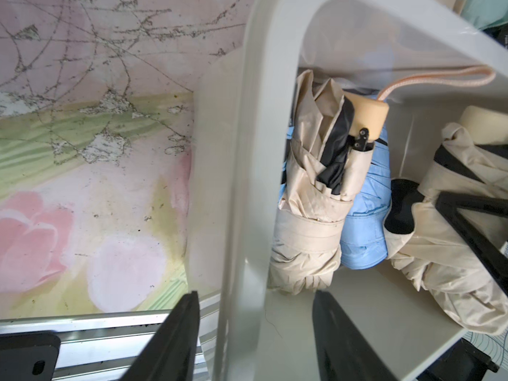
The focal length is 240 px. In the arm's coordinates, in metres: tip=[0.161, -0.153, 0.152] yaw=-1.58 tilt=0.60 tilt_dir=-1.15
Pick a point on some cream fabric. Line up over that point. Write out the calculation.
Cream fabric: pixel (431, 254)
Spot straight below the gripper: (172, 199)
Gap right in the image ≈ 0.198 m
Gap up in the image ≈ -0.053 m
Image right, in the arm's axes = (cos(yaw), sin(yaw)) = (cos(-1.58), sin(-1.58)) = (-0.009, -1.000)
Image up, in the arm's axes = (-sin(yaw), cos(yaw)) = (1.000, -0.009)
Move = gap right * image right + gap up * image up = 0.198 * (-0.009, -1.000) + (-0.053) * (1.000, -0.009) = (-0.055, -0.198) m
New position = tip + move = (0.161, -0.153) + (-0.055, -0.198) = (0.106, -0.351) m
Length of the move = sqrt((-0.055)^2 + (-0.198)^2) = 0.205 m
Already lined up (within 0.02 m)? 0.205 >= 0.02, so no
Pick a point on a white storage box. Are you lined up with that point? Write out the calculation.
White storage box: pixel (361, 6)
Spot straight below the gripper: (172, 199)
Gap right in the image ≈ 0.032 m
Gap up in the image ≈ 0.100 m
Image right, in the arm's axes = (cos(yaw), sin(yaw)) = (cos(-1.58), sin(-1.58)) = (-0.009, -1.000)
Image up, in the arm's axes = (-sin(yaw), cos(yaw)) = (1.000, -0.009)
Move = gap right * image right + gap up * image up = 0.032 * (-0.009, -1.000) + 0.100 * (1.000, -0.009) = (0.100, -0.033) m
New position = tip + move = (0.161, -0.153) + (0.100, -0.033) = (0.261, -0.186) m
Length of the move = sqrt(0.100^2 + (-0.033)^2) = 0.105 m
Lined up (within 0.02 m)? 0.105 >= 0.02, so no
